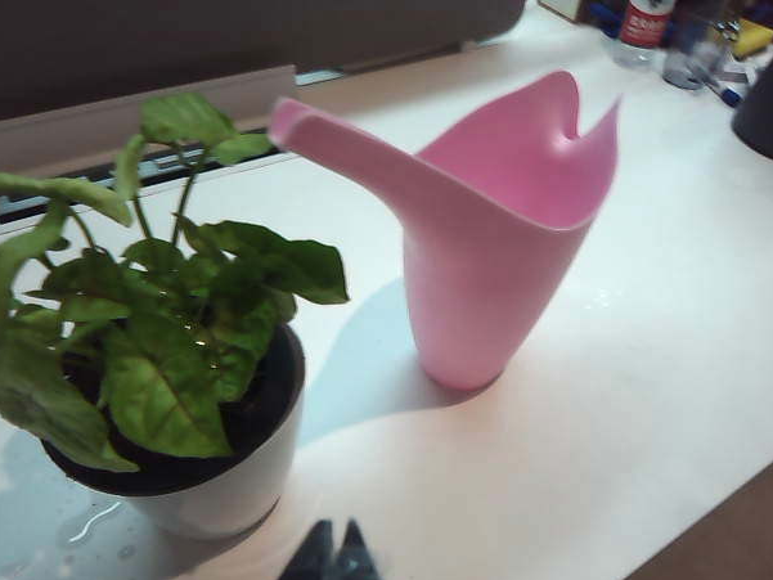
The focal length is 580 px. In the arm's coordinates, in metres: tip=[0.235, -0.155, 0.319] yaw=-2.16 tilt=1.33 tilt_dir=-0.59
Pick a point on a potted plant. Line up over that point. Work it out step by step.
Potted plant: pixel (167, 387)
Where the gripper would land: below the picture
Error right in the picture ≈ -0.076 m
Error up in the picture ≈ 0.099 m
Picture right, in the arm's axes = (cos(yaw), sin(yaw)) = (cos(-2.16), sin(-2.16)) = (-0.556, -0.831)
Picture up, in the arm's axes = (-sin(yaw), cos(yaw)) = (0.831, -0.556)
Move = error right × picture right + error up × picture up = -0.076 × (-0.556, -0.831) + 0.099 × (0.831, -0.556) = (0.125, 0.008) m
Goal = tip + move = (0.235, -0.155) + (0.125, 0.008) = (0.360, -0.147) m
Length of the move = √(0.125² + 0.008²) = 0.125 m
Lined up to begin with (within 0.02 m)? 0.125 ≥ 0.02, so no
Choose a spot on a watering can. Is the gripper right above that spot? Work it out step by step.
Watering can: pixel (500, 246)
Where the gripper would land: below the picture
Error right in the picture ≈ 0.067 m
Error up in the picture ≈ 0.213 m
Picture right, in the arm's axes = (cos(yaw), sin(yaw)) = (cos(-2.16), sin(-2.16)) = (-0.556, -0.831)
Picture up, in the arm's axes = (-sin(yaw), cos(yaw)) = (0.831, -0.556)
Move = error right × picture right + error up × picture up = 0.067 × (-0.556, -0.831) + 0.213 × (0.831, -0.556) = (0.140, -0.174) m
Goal = tip + move = (0.235, -0.155) + (0.140, -0.174) = (0.375, -0.329) m
Length of the move = √(0.140² + (-0.174)²) = 0.223 m
Lined up (within 0.02 m)? 0.223 ≥ 0.02, so no
